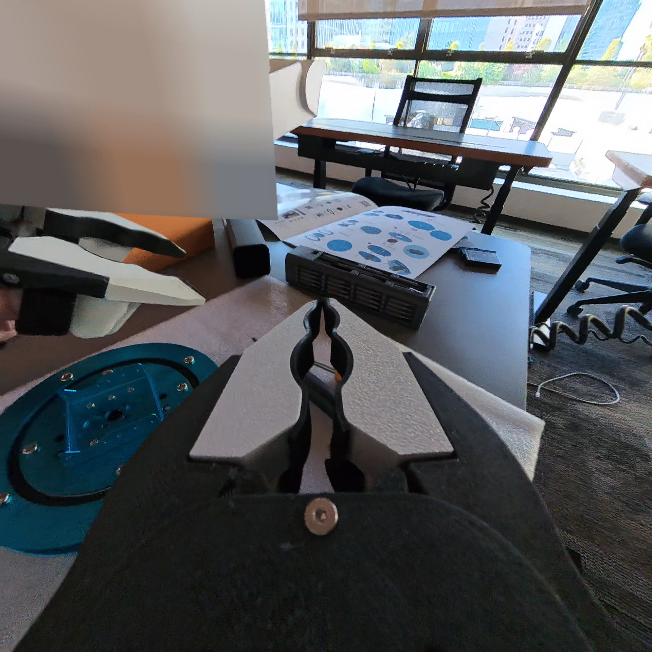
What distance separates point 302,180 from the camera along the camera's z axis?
3410mm

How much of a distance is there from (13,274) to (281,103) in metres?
0.443

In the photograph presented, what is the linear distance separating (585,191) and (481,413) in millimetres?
3489

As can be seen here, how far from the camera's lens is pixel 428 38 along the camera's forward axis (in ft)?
8.232

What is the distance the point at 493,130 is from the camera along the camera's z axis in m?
2.643

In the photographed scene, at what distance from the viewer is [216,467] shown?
6.2 cm

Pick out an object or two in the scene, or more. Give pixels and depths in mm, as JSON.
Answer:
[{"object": "black screwdriver", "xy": [319, 388], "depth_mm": 201}, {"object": "plate", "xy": [88, 441], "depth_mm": 142}]

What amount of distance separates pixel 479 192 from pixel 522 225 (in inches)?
20.74

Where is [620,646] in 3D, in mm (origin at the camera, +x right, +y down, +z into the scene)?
(43, 46, 40)

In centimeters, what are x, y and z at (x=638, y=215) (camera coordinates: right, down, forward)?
(256.1, -90.7, 224.4)

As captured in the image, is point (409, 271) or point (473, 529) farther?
point (409, 271)

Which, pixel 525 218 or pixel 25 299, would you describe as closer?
pixel 25 299

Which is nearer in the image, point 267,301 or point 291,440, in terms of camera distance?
point 291,440

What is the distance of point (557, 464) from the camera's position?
91.5cm

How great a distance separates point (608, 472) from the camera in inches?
35.46

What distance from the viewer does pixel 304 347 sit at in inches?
4.01

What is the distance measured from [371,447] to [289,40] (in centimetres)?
447.6

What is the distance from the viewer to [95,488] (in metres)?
0.127
